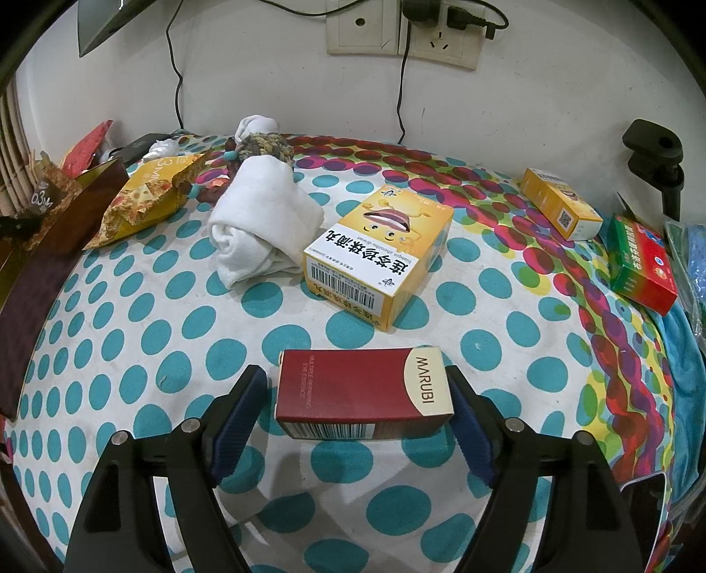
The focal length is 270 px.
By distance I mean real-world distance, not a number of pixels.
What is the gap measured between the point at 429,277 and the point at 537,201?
176 millimetres

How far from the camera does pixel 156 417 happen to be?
10.3 cm

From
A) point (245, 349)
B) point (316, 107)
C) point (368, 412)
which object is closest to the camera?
point (368, 412)

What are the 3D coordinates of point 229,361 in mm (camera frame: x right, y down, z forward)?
(-62, 31, 125)

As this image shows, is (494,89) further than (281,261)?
Yes

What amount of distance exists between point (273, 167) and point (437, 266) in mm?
113

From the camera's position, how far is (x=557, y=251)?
180mm

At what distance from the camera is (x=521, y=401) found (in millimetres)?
106

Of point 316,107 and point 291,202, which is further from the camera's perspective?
point 316,107

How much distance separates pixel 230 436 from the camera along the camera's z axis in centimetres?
7.1

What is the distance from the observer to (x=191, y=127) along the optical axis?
1.163 feet

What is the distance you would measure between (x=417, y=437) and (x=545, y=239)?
0.649 ft

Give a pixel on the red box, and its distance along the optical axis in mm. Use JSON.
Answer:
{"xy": [366, 392], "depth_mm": 89}

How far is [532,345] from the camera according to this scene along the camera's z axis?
128mm

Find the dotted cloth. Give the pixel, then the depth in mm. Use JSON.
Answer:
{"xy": [132, 331], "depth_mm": 133}

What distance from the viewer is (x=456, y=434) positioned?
0.087 m

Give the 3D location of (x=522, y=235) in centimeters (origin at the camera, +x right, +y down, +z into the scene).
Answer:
(14.1, -5.3, 18.9)

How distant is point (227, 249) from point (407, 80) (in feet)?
0.885

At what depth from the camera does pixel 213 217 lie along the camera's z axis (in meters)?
0.122
